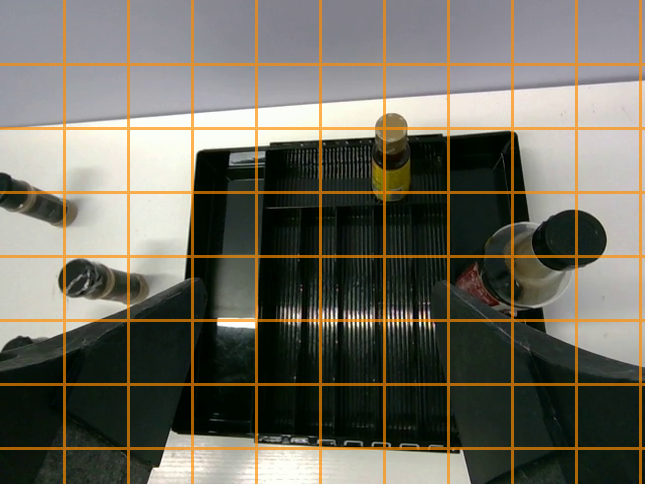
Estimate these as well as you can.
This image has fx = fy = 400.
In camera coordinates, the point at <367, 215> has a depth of 19.0 inches.
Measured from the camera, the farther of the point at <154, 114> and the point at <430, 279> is the point at <154, 114>.
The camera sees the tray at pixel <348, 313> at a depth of 18.1 inches.
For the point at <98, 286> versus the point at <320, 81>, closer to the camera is the point at <98, 286>.
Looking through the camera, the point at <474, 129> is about 19.7 inches away.
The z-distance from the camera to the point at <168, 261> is 20.1 inches.
